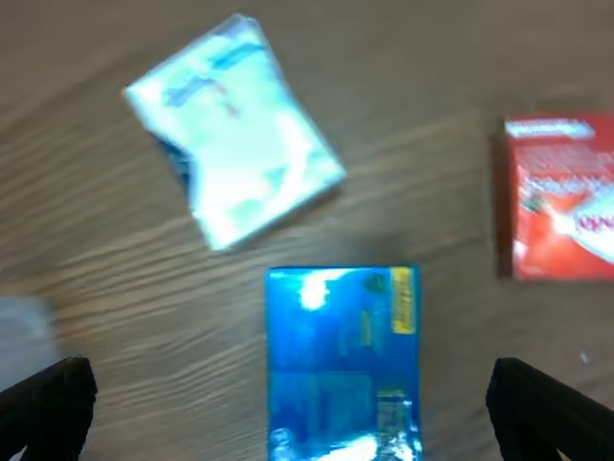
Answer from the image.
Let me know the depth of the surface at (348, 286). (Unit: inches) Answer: about 8.9 inches
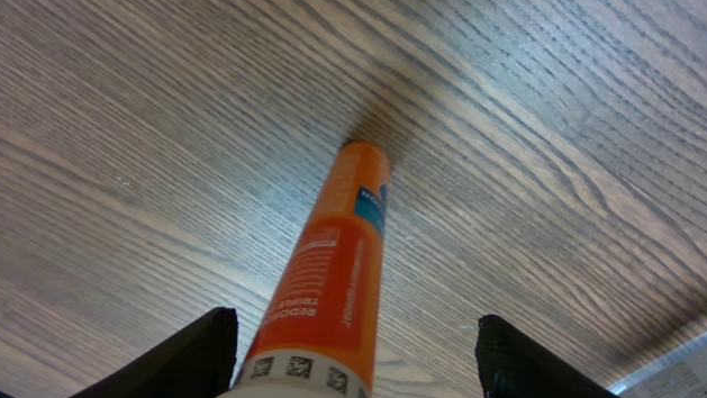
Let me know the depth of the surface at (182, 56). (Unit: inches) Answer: about 6.5 inches
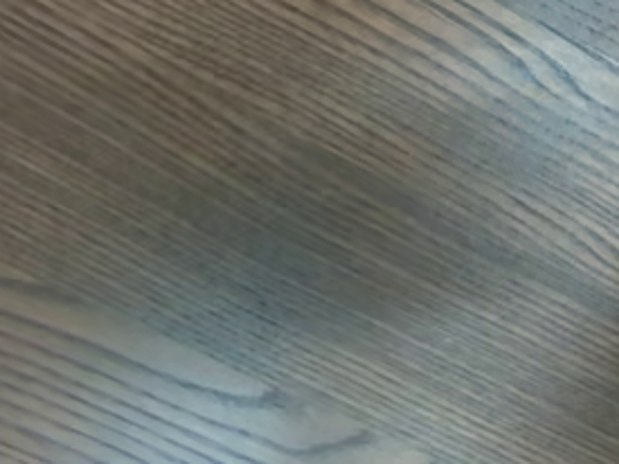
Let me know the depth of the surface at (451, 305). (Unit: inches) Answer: about 10.4 inches
